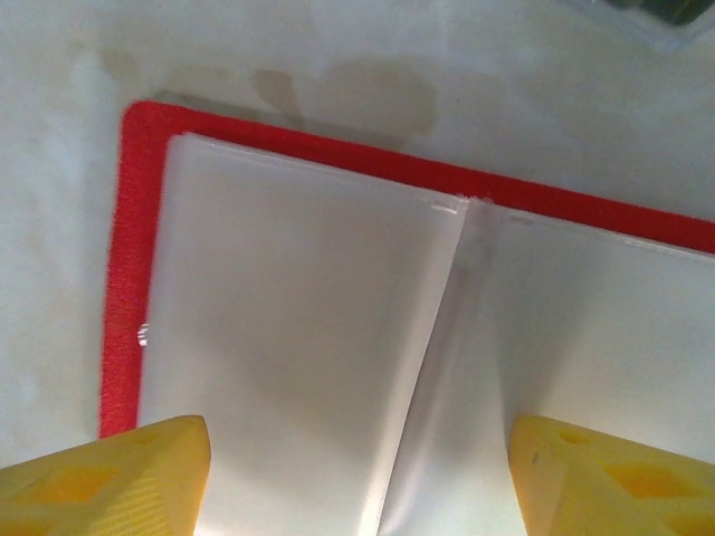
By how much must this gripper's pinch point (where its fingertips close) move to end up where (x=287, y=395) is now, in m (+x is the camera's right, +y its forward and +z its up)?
(-0.017, 0.009, 0.007)

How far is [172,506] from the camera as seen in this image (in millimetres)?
77

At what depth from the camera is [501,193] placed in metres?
0.089

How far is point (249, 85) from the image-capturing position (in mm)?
94

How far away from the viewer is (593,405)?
90 mm

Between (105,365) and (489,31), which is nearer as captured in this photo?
(489,31)

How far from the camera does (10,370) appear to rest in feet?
0.393

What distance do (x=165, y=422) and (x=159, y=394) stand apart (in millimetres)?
29

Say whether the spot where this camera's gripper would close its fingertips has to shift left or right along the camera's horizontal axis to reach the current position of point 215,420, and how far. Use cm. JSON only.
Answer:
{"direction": "left", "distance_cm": 3.5}

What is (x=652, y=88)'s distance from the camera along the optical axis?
0.083m

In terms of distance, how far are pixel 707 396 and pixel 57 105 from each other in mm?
156

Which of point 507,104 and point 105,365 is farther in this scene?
point 105,365

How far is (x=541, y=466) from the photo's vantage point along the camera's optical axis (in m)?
0.079

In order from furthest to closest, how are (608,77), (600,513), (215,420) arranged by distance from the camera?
(215,420) > (608,77) > (600,513)

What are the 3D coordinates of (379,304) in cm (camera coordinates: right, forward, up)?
(0.5, 9.5, -0.7)

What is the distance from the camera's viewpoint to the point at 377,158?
9.2 centimetres

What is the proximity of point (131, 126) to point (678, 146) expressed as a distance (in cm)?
11.5

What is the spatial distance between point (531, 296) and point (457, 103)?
0.043 metres

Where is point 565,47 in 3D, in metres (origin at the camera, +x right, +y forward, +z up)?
(0.040, 0.084, 0.043)

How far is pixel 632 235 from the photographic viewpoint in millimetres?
87

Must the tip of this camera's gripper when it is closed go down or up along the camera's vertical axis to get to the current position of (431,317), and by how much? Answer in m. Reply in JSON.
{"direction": "up", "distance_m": 0.026}

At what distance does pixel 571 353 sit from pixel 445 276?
31 mm

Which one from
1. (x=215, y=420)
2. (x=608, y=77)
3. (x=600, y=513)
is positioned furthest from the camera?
(x=215, y=420)

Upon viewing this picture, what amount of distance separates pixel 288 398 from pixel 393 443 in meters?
0.026

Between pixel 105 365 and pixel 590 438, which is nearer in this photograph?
pixel 590 438

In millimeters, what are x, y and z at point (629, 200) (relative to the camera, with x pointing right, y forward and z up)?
(55, 87, 15)

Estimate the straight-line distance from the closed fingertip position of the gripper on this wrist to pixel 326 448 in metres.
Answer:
0.014
